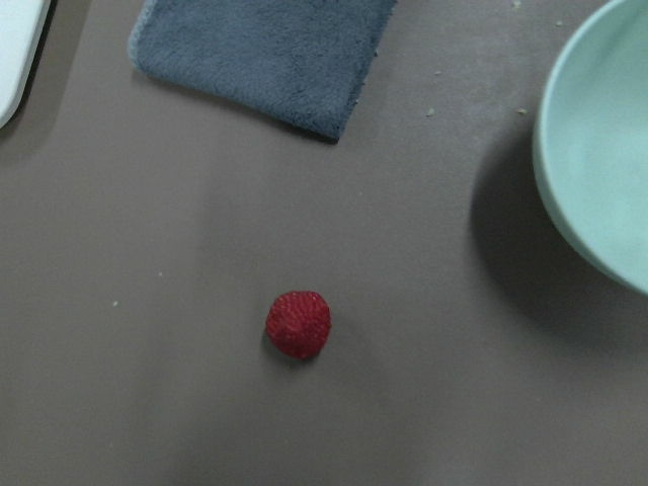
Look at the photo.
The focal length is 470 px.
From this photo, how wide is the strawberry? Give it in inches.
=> 1.2
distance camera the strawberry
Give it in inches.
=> 8.4
